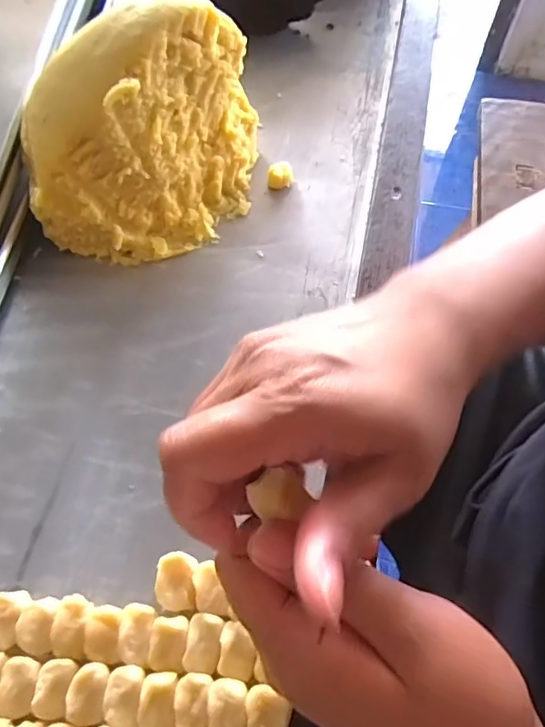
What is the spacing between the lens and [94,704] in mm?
258

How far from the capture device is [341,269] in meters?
0.397

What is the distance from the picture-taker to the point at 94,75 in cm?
32.2

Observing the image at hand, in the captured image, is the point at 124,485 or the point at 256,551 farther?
the point at 124,485

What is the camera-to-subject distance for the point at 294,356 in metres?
0.195

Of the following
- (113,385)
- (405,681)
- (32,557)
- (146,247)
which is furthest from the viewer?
(146,247)

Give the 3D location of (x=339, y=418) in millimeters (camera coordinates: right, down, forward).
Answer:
(23, 18, 183)

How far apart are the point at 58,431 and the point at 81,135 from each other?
0.610 ft

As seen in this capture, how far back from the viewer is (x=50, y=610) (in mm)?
272

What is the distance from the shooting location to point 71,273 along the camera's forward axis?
39.6 cm

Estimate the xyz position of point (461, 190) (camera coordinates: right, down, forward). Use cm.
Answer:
(50.5, -46.2, 143.1)

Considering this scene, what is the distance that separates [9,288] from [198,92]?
195 millimetres

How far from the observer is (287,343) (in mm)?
201

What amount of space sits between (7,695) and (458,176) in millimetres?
1492

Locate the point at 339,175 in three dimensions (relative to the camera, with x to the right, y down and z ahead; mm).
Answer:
(56, -156, 442)

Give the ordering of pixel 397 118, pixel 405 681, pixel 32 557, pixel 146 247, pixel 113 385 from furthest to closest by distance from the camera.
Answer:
pixel 397 118
pixel 146 247
pixel 113 385
pixel 32 557
pixel 405 681

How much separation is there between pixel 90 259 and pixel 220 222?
0.103 m

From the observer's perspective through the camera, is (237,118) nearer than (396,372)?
No

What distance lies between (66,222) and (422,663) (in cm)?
33.0

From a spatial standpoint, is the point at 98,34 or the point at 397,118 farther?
the point at 397,118

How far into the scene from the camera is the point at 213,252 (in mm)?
406

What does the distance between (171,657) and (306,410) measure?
0.165 m

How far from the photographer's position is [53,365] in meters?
0.360
